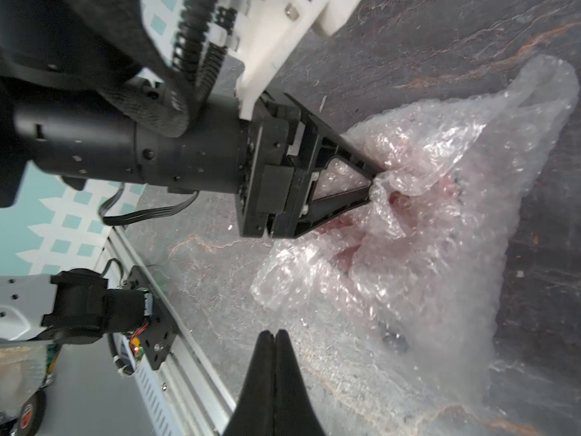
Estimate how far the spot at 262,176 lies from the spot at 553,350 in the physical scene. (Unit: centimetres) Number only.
21.0
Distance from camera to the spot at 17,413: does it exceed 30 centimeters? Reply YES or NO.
YES.
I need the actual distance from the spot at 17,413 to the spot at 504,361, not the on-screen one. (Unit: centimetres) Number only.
108.8
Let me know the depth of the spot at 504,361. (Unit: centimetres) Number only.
17.7
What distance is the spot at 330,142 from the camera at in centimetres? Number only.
13.4
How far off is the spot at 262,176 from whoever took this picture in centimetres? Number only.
12.2
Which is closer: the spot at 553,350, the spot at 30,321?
spot at 553,350
